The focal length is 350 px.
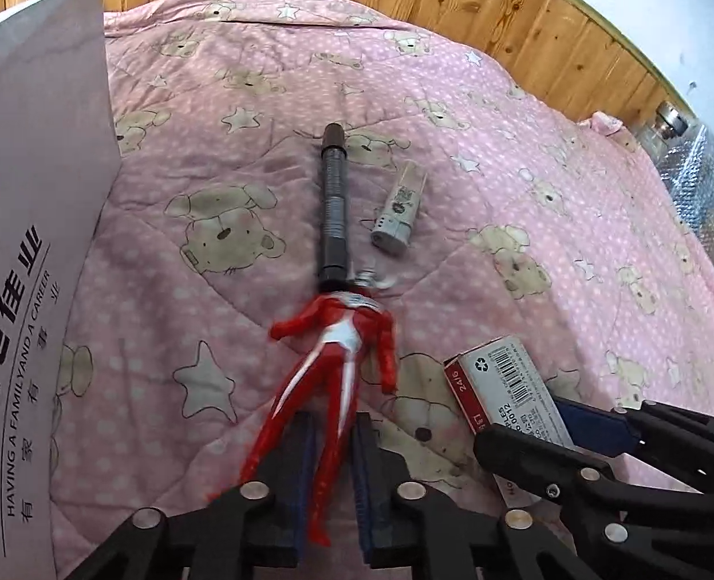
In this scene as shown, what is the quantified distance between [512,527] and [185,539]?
7.4cm

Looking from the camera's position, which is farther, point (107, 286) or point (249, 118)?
point (249, 118)

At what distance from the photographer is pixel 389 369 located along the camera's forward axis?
13.2 cm

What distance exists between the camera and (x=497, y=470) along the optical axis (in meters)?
0.11

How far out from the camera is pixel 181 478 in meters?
0.10

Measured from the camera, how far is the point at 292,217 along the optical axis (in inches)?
6.86

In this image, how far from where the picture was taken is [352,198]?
0.20m

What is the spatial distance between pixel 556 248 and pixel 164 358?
258 mm

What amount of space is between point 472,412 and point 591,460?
53mm

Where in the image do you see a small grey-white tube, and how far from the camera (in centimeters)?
(399, 210), 19.0 centimeters

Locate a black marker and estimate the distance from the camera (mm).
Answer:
(334, 200), 178 mm

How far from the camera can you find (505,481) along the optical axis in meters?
0.12

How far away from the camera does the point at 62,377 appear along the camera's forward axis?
9.9 centimetres

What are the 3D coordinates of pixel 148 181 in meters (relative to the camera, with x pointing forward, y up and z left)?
(0.167, 0.065, 0.116)

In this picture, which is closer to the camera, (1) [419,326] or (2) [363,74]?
(1) [419,326]

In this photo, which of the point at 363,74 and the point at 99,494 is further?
the point at 363,74

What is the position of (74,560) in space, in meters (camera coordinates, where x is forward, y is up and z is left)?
(0.063, -0.091, 0.098)

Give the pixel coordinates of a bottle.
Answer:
(671, 133)

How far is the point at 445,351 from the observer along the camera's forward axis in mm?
154

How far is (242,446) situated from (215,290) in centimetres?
6.7
